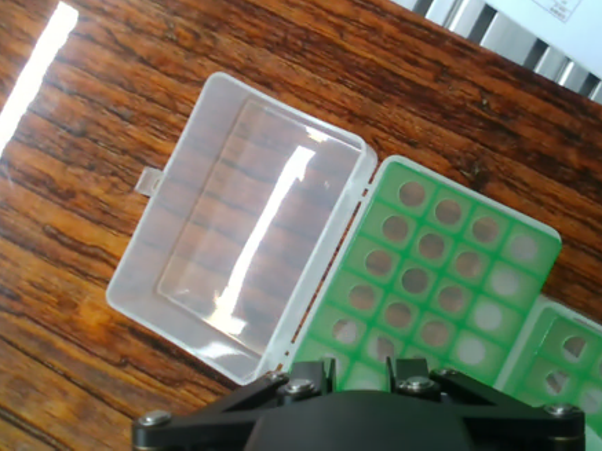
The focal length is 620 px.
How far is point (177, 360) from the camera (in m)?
0.411
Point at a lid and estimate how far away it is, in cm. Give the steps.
Pixel: (258, 191)
Opposite edges: (179, 344), (295, 110)
Span in the image = sqrt((295 - 179)^2 + (344 - 110)^2) = 261 px
Real span ≈ 16.6 cm
Distance = focal length * real span / span in the image = 620 * 16.6 / 261 = 39.4 cm
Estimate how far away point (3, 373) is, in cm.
41.3
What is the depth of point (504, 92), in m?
0.404
